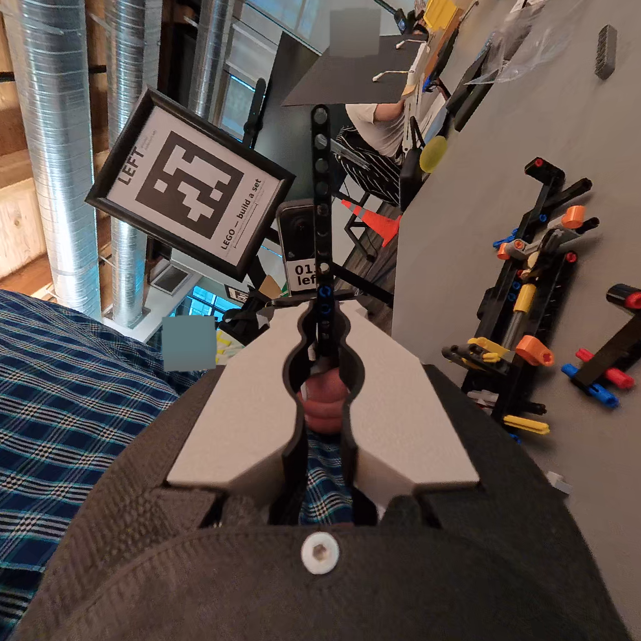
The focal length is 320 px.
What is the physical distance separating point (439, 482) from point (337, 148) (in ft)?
6.184

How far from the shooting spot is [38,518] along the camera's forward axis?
0.517 ft

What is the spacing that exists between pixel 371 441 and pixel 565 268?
0.150 m

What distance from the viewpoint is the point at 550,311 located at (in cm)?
15.3

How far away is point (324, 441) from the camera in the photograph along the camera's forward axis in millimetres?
268

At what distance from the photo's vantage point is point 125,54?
8.941 feet

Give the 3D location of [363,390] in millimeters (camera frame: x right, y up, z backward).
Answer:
(12, -19, -85)

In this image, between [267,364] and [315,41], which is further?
[315,41]

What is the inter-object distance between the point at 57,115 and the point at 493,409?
341.6cm

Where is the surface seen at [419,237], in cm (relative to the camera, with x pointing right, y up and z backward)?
(13.4, 10.9, -42.9)

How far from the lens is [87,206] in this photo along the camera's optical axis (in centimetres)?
315.5

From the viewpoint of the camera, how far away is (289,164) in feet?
12.015

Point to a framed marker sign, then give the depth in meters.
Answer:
[192,186], 0.636 meters

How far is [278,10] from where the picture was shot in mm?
4049

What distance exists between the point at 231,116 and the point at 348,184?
2079 millimetres

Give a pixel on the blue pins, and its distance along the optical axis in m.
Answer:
(324, 292), 0.146 m

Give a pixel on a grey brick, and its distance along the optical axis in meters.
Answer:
(605, 53), 0.217 meters

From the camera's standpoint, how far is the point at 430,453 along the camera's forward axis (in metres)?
0.067

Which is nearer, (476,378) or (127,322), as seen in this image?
(476,378)
